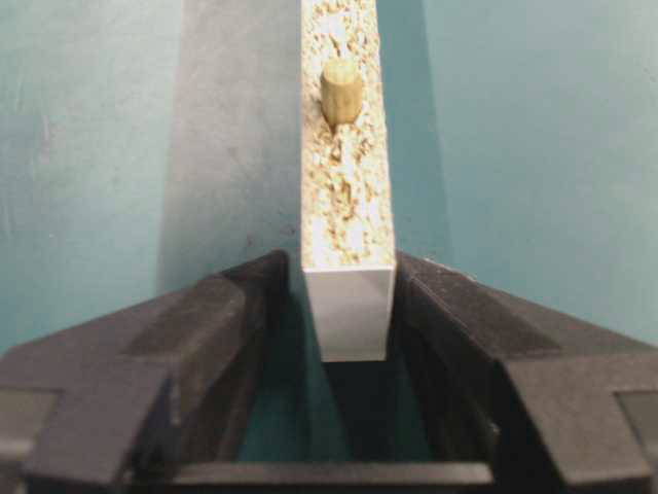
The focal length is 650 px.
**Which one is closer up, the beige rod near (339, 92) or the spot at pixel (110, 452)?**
spot at pixel (110, 452)

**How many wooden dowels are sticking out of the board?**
One

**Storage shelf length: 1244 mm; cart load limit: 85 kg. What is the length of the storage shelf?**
The storage shelf is 1244 mm long.

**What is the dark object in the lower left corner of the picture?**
A gripper finger

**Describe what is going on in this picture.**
A narrow piece of particle board with a pale end face sits between two dark gripper fingers. A short wooden dowel sticks out of its speckled edge. The background is a plain blue-green surface.

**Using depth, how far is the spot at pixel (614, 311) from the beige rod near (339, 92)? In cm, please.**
8.6

